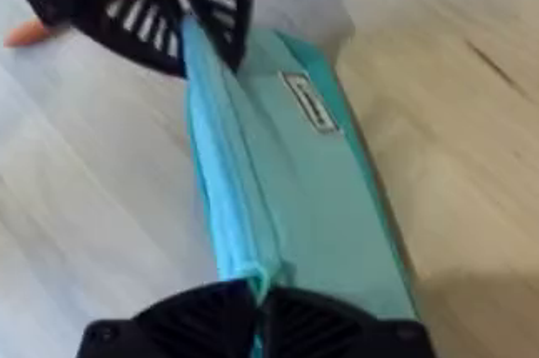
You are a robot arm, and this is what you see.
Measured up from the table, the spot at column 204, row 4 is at 9.4 centimeters.
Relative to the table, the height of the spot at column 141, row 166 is 0.0 centimeters.
